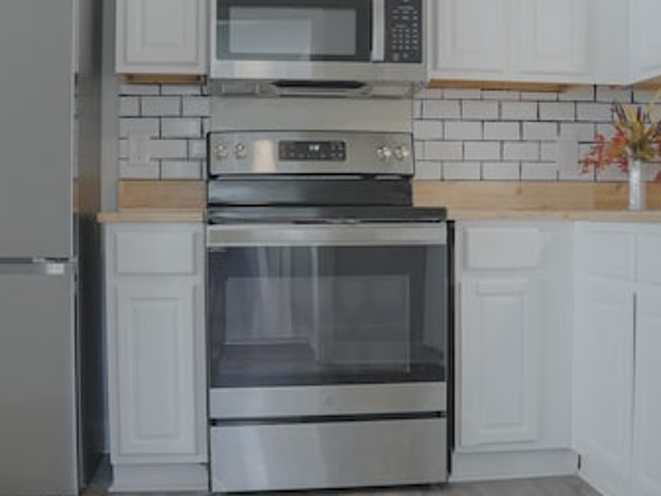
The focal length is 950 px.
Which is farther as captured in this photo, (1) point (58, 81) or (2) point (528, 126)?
(2) point (528, 126)

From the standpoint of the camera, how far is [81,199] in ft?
9.97

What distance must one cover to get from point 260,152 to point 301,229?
530 mm

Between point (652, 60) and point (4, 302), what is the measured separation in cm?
231

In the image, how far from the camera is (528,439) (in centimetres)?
314

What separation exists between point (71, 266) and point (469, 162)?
159cm

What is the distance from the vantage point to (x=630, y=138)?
3.40 metres

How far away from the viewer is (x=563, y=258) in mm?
3133

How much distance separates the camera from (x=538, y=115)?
373 cm

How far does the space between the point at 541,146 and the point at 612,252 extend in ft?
3.19

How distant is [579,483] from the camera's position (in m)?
3.10

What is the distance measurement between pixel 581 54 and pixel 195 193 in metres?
1.52

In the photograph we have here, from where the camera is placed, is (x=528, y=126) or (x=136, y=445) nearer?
(x=136, y=445)

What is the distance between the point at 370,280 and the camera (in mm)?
3066

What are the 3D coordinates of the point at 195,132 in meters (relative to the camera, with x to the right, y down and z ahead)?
(-0.50, -0.43, 3.58)

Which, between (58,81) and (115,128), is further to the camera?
(115,128)

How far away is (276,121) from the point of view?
11.5 feet

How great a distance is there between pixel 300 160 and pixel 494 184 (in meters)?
0.80

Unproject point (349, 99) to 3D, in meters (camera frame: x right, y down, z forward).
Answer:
(0.07, -0.55, 3.52)

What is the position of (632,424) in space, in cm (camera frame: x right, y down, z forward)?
(88, 51, 270)

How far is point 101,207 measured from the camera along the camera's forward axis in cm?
349
